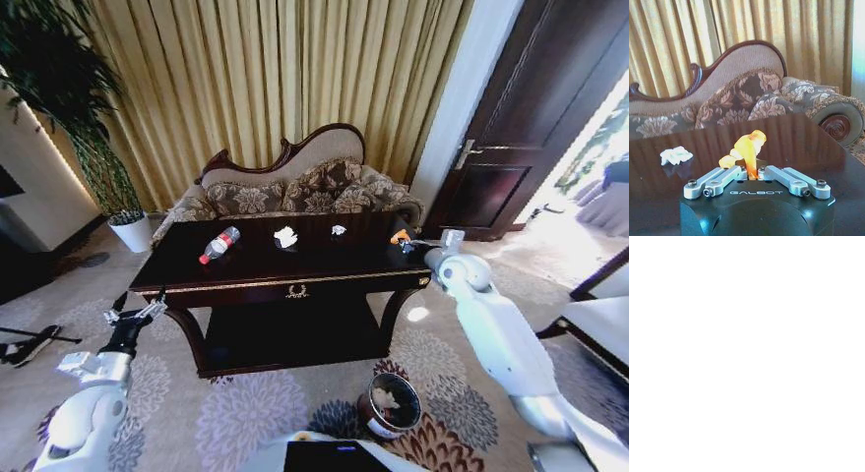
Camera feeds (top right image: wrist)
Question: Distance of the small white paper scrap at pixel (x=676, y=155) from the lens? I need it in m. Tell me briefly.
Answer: 0.44 meters.

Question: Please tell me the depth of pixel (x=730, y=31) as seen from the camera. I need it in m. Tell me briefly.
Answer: 2.14 meters.

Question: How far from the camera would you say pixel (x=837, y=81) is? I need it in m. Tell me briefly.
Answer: Roughly 2.42 meters from the viewpoint.

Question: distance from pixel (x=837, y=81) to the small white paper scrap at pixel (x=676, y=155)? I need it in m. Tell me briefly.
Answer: The distance is about 2.42 meters.

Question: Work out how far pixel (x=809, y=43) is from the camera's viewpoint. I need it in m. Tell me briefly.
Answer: About 2.25 meters.

